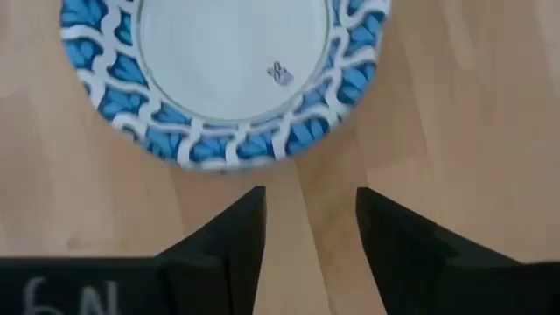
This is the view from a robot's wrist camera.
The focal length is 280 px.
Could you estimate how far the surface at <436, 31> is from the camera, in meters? about 0.186 meters
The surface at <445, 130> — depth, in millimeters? about 185 millimeters
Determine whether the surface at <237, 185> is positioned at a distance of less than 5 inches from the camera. no
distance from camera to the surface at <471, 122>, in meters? about 0.184 meters
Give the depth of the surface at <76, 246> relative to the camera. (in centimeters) about 20.9 centimeters
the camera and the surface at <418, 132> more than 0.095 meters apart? yes
